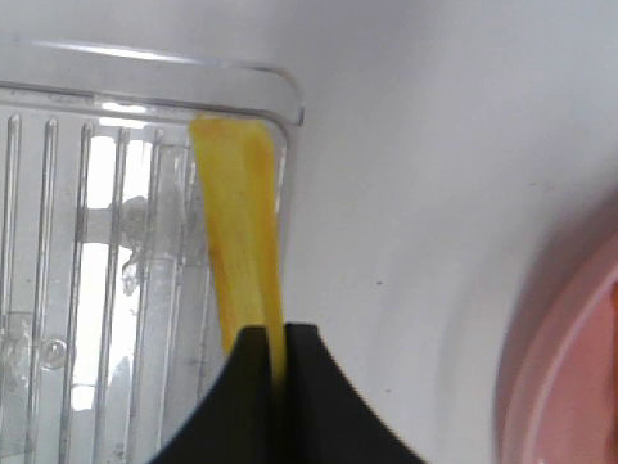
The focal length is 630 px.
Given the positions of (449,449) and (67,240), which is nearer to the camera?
(67,240)

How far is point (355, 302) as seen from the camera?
0.224 metres

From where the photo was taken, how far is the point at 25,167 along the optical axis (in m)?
0.197

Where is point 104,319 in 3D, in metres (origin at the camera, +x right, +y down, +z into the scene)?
(-0.068, 0.029, 0.211)

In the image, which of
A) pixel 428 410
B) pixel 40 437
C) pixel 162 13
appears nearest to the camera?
pixel 162 13

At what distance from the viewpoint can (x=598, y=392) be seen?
239 mm

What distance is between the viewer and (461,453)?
0.794 feet

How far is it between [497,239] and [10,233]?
164mm

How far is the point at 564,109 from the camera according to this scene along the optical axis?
0.221 meters

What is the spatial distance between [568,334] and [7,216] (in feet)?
0.594

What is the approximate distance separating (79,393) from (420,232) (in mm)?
129

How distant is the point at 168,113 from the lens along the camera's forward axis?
0.657 feet

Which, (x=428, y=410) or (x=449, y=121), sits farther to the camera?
(x=428, y=410)

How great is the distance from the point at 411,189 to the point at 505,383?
0.081m

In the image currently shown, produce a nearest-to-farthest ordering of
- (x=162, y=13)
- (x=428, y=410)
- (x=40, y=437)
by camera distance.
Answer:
(x=162, y=13) → (x=40, y=437) → (x=428, y=410)

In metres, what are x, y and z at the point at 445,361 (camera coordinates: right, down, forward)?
(0.049, 0.046, 0.234)

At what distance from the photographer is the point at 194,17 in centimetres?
19.6

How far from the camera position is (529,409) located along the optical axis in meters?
0.213

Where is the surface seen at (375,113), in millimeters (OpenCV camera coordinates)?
(22, -39, 211)

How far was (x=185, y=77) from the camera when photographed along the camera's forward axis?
199mm

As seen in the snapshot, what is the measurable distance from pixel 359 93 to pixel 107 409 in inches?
5.38

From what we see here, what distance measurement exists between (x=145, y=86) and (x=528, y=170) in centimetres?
13.2
